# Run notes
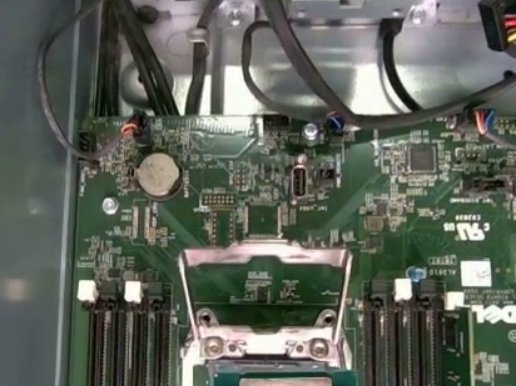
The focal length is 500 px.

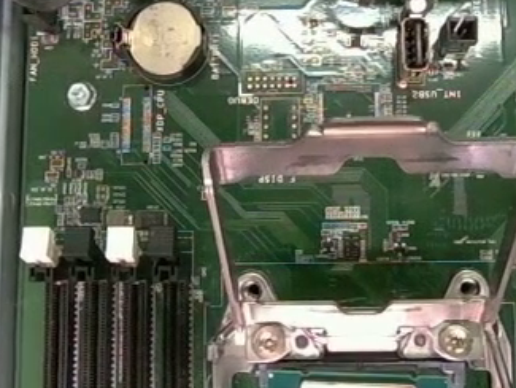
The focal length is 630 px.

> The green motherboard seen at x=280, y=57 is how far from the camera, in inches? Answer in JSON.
{"value_in": 6.7}
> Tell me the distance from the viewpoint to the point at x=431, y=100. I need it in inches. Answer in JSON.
{"value_in": 6.4}
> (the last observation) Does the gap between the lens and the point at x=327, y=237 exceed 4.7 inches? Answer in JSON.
{"value": true}
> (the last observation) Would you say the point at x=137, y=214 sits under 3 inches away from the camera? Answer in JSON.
{"value": false}
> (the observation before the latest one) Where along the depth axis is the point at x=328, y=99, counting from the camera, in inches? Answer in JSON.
{"value_in": 7.9}
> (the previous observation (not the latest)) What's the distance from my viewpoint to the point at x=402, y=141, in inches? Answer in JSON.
{"value_in": 9.3}
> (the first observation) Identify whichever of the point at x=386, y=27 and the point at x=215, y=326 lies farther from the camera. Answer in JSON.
{"value": "point at x=386, y=27"}
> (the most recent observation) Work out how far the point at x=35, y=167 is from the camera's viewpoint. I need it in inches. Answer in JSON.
{"value_in": 6.9}
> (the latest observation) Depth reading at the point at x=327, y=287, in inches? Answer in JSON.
{"value_in": 6.4}
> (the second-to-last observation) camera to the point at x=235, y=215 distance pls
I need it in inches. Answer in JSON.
{"value_in": 9.1}
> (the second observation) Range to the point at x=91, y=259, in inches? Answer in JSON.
{"value_in": 6.1}
